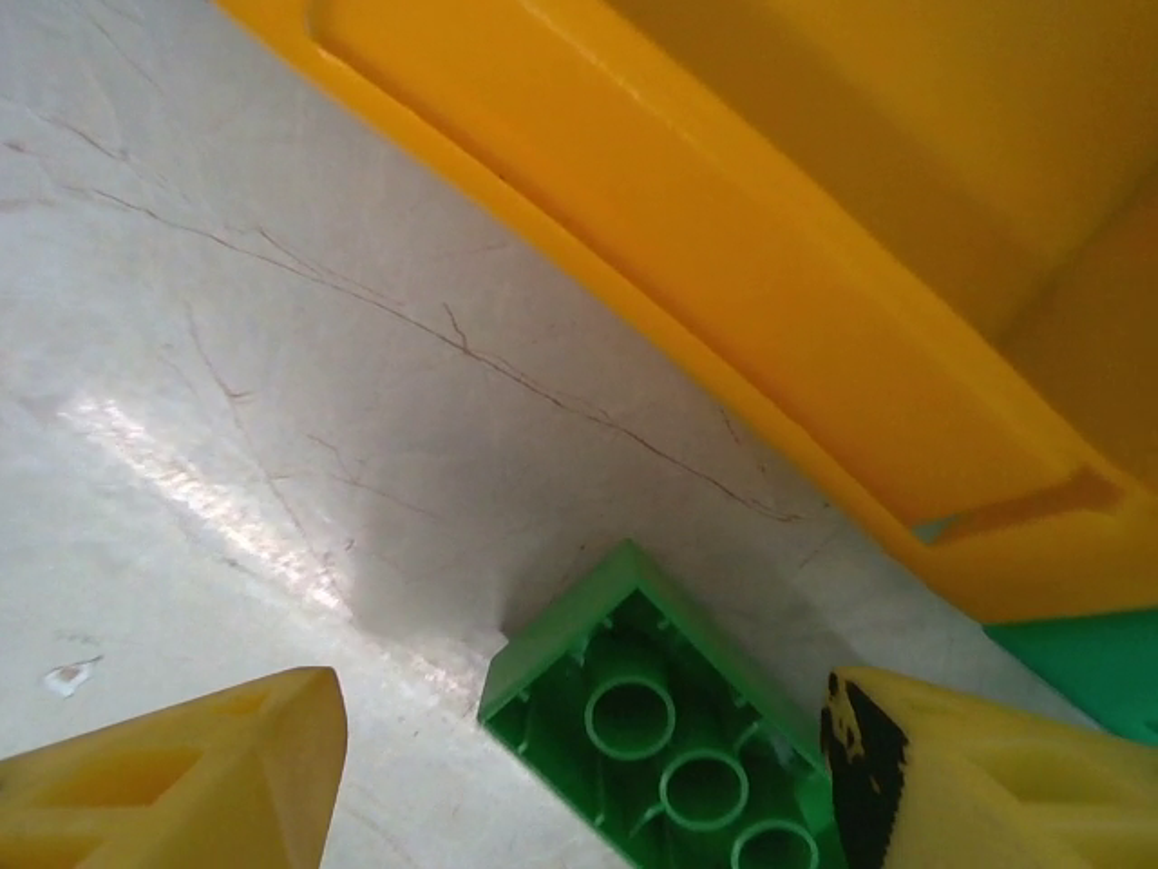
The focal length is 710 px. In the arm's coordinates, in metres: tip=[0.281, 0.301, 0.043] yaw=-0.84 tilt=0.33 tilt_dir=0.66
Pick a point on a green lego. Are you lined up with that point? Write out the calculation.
Green lego: at (670, 743)
Going straight down, the gripper lands at: (579, 670)
Error right in the image ≈ 0.013 m
Error up in the image ≈ -0.013 m
Image right, in the arm's axes = (cos(yaw), sin(yaw)) = (cos(-0.84), sin(-0.84)) = (0.667, -0.745)
Image up, in the arm's axes = (-sin(yaw), cos(yaw)) = (0.745, 0.667)
Move = error right × image right + error up × image up = 0.013 × (0.667, -0.745) + (-0.013) × (0.745, 0.667) = (-0.001, -0.018) m
Target = tip + move = (0.281, 0.301) + (-0.001, -0.018) = (0.280, 0.283) m
Length of the move = √((-0.001)² + (-0.018)²) = 0.018 m
Lined up (within 0.02 m)? 0.018 < 0.02, so yes
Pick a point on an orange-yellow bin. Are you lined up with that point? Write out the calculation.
Orange-yellow bin: at (726, 272)
Going straight down, the gripper lands at: (579, 670)
Error right in the image ≈ 0.015 m
Error up in the image ≈ 0.054 m
Image right, in the arm's axes = (cos(yaw), sin(yaw)) = (cos(-0.84), sin(-0.84)) = (0.667, -0.745)
Image up, in the arm's axes = (-sin(yaw), cos(yaw)) = (0.745, 0.667)
Move = error right × image right + error up × image up = 0.015 × (0.667, -0.745) + 0.054 × (0.745, 0.667) = (0.050, 0.025) m
Target = tip + move = (0.281, 0.301) + (0.050, 0.025) = (0.331, 0.326) m
Length of the move = √(0.050² + 0.025²) = 0.056 m
Lined up (within 0.02 m)? 0.056 ≥ 0.02, so no
